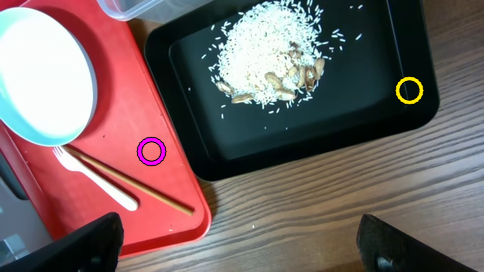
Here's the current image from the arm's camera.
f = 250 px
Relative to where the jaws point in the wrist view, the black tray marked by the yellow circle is 6 mm up.
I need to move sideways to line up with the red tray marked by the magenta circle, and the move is 127 mm left.
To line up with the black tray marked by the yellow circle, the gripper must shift right.
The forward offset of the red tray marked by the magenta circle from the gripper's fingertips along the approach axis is 235 mm.
